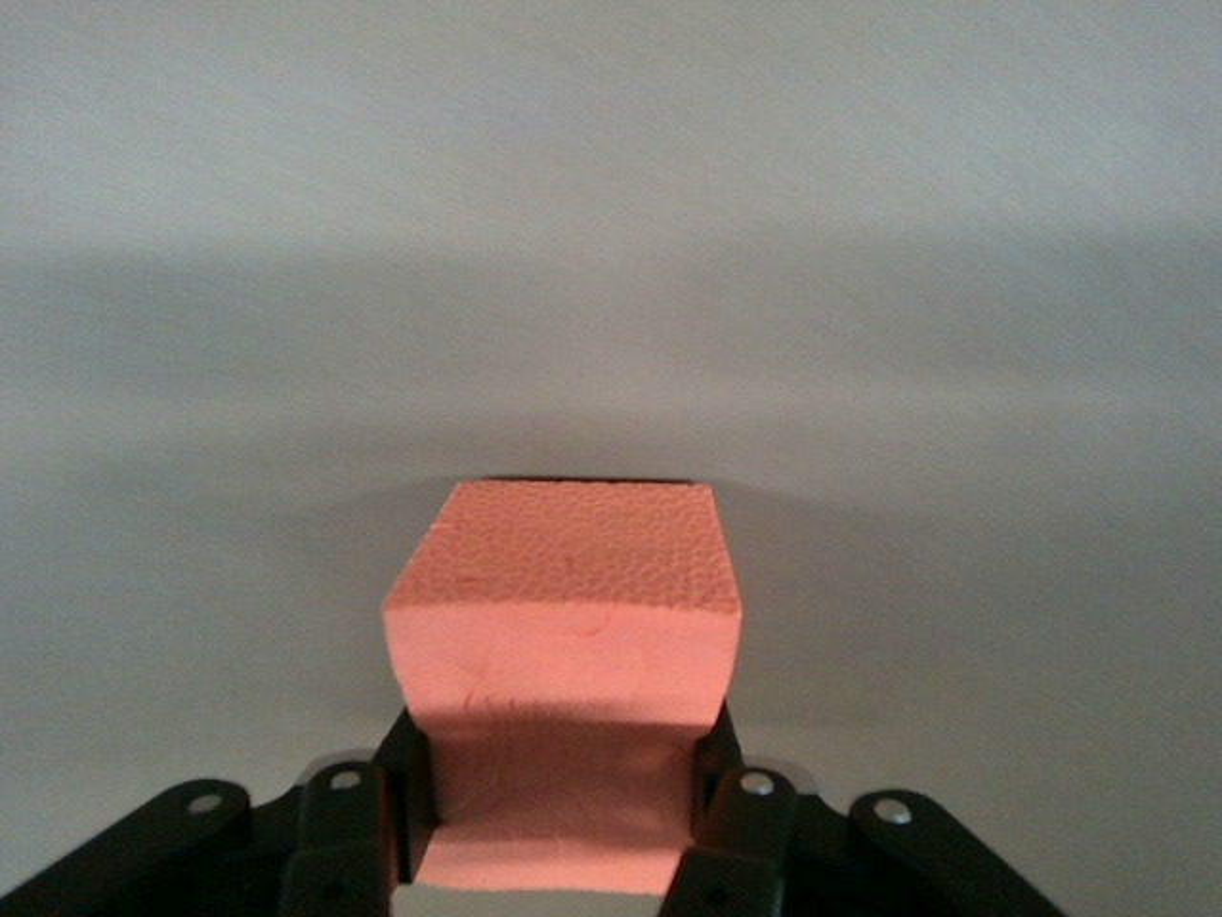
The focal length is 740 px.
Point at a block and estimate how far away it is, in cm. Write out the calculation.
Position in the image: (562, 612)
Opposite edges: (400, 682), (726, 690)
Apparent span = √((726 − 400)² + (690 − 682)²) = 326 px
Physical span ≈ 5.7 cm
Distance = focal length × physical span ÷ apparent span = 740 × 5.7 ÷ 326 = 12.9 cm
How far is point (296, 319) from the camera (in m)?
0.175
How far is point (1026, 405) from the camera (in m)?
0.173
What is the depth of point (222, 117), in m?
0.162
